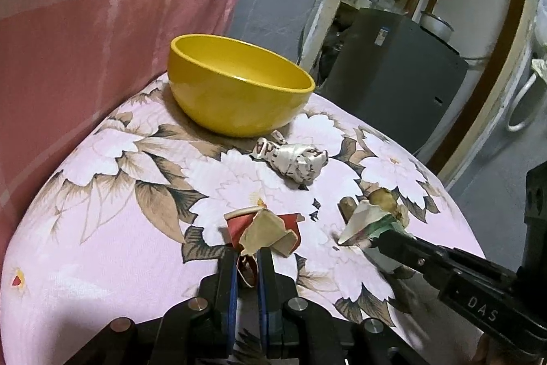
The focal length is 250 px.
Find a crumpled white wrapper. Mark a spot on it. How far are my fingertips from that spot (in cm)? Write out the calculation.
Where the fingertips would meet: pixel (243, 256), depth ≈ 13.1 cm
Crumpled white wrapper: pixel (294, 160), depth ≈ 18.8 cm
Forward = object depth − fingertip depth = 18.8 − 13.1 = 5.7 cm
Right of the fingertips ≈ 3.9 cm
Down from the fingertips ≈ -5.9 cm
Distance = √(forward² + right² + down²) = √(5.7² + 3.9² + (-5.9)²) = 9.1 cm
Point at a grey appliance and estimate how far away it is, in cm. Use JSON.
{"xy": [397, 56], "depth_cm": 78.7}
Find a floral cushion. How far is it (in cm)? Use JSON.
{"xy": [113, 227], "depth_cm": 11.1}
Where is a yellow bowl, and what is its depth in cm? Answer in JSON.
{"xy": [239, 88], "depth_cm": 16.2}
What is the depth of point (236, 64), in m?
0.261
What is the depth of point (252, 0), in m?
0.481
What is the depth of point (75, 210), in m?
0.108
